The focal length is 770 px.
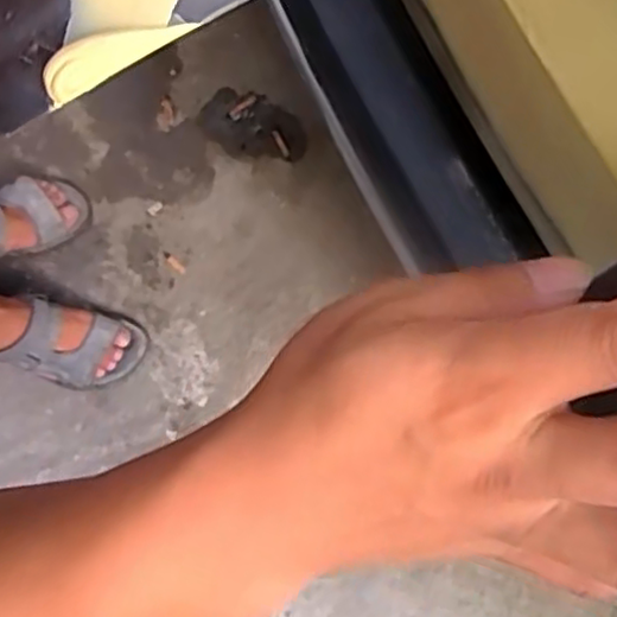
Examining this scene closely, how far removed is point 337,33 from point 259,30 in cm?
71.3

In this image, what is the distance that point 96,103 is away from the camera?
1101 millimetres

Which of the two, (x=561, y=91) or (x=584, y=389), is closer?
(x=584, y=389)

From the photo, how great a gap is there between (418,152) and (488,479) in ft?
0.812

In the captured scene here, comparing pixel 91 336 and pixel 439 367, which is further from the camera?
pixel 91 336

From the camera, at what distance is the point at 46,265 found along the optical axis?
1.075 metres

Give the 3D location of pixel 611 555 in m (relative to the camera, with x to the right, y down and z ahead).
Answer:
(0.077, 0.061, 0.207)

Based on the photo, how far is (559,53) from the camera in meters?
0.240

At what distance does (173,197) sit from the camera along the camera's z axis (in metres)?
1.100

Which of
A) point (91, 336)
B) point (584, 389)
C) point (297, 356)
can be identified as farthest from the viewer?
point (91, 336)

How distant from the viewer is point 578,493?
0.657 feet

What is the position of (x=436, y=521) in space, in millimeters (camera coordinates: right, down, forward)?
(34, 55, 219)

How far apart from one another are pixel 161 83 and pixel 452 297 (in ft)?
3.191

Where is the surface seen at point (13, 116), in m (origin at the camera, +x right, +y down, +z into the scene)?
(-0.095, -0.062, 0.240)

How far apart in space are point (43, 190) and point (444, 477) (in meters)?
0.947

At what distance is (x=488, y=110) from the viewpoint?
0.323 metres

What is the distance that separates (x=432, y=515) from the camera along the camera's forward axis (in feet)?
0.713

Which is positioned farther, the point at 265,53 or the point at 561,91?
the point at 265,53

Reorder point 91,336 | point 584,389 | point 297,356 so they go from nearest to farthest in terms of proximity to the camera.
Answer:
point 584,389, point 297,356, point 91,336

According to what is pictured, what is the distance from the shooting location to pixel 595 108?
239 mm

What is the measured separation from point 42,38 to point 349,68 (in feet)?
0.724

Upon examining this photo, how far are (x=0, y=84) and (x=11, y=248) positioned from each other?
0.818 meters

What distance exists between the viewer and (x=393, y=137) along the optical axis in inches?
16.57
